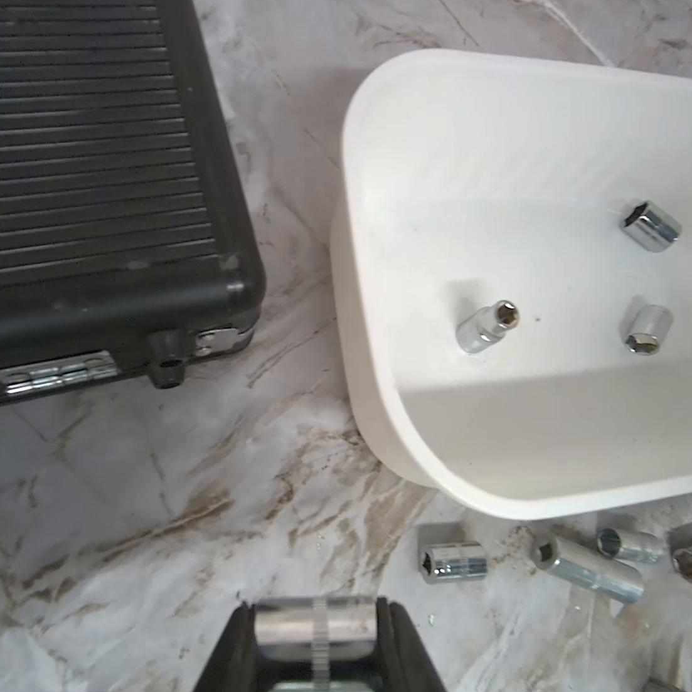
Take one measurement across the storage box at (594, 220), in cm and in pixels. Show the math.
Real size ≈ 16.4 cm
Opposite edges: (568, 63), (641, 502)
Size in pixels = √((641 − 568)² + (502 − 63)²) = 445 px
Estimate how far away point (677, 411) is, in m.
0.234
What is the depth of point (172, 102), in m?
0.135
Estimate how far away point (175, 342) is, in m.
0.131
